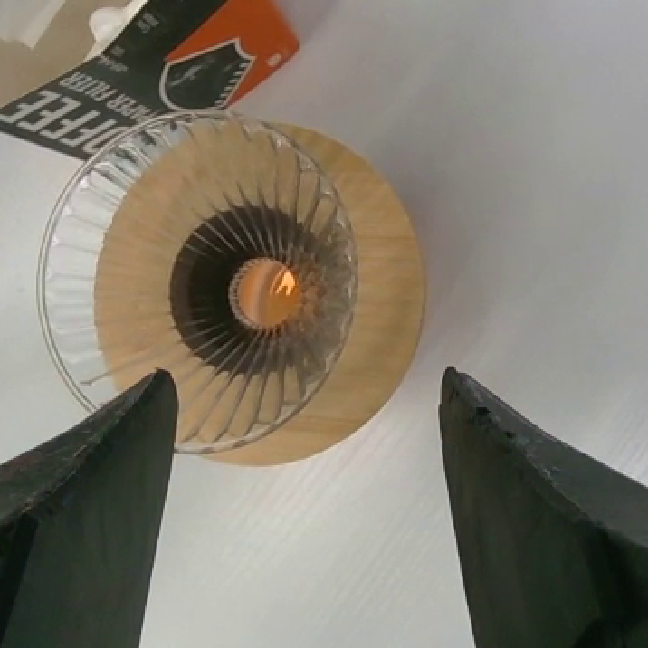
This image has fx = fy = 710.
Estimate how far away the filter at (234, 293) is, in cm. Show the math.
True size: about 11.2 cm
Opposite edges: (56, 207), (343, 345)
Size in the image = sqrt((343 - 56)^2 + (345 - 207)^2) = 318 px
Distance = focal length * true size / size in the image = 710 * 11.2 / 318 = 25.0 cm
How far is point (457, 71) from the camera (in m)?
0.376
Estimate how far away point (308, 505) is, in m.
0.378
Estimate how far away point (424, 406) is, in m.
0.368
